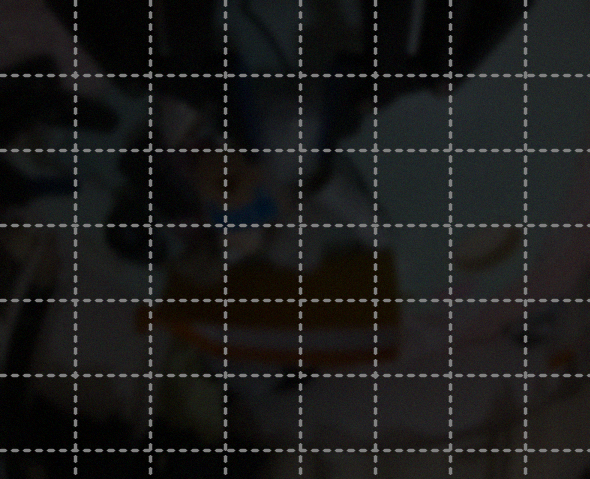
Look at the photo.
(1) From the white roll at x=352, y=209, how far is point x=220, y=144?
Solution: About 8.5 cm.
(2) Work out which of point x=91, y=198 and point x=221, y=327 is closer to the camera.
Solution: Pretty sure it's point x=91, y=198.
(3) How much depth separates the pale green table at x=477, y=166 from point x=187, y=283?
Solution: Close to 12.3 cm.
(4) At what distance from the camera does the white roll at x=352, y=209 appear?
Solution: It's 14.9 cm away.
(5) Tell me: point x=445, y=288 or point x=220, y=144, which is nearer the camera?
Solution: Point x=220, y=144 sits closer.
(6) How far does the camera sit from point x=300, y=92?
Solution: That's 9.9 cm.
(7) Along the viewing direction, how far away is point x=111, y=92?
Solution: 11.4 cm.
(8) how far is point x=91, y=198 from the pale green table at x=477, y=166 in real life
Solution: Roughly 33.7 cm.
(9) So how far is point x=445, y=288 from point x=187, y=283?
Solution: approx 28.9 cm
